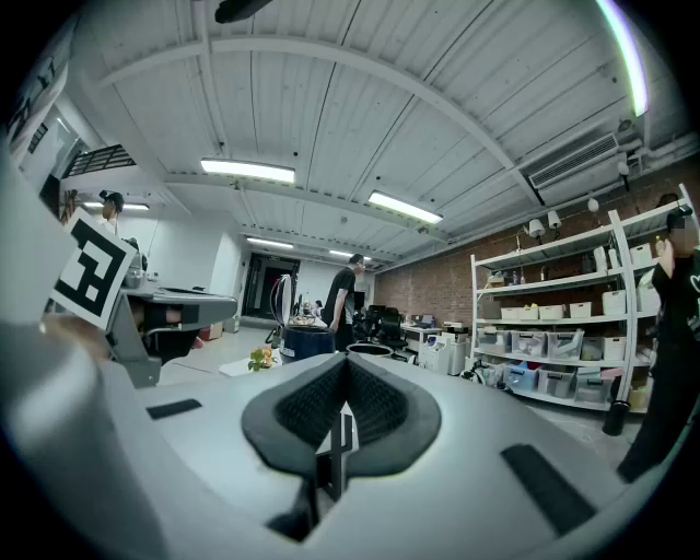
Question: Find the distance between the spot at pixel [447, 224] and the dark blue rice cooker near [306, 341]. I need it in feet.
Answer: About 11.5 feet

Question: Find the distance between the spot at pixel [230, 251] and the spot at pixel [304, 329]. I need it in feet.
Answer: About 12.8 feet

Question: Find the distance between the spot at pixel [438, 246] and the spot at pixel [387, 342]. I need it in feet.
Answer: About 8.3 feet

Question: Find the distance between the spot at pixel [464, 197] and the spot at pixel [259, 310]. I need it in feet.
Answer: About 19.6 feet

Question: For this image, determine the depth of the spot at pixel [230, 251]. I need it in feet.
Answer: About 11.7 feet

